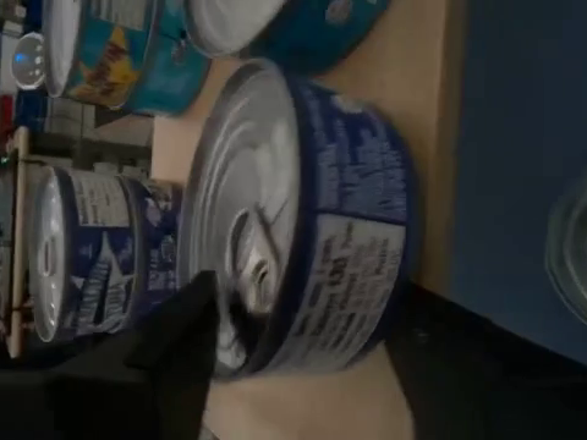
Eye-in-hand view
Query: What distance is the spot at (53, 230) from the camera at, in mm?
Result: 175
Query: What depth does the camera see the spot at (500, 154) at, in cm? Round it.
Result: 23
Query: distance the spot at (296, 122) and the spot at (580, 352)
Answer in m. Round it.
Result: 0.20
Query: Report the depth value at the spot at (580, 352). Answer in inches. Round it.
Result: 8
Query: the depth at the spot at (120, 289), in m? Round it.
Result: 0.17
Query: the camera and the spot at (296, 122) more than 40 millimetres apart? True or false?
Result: true
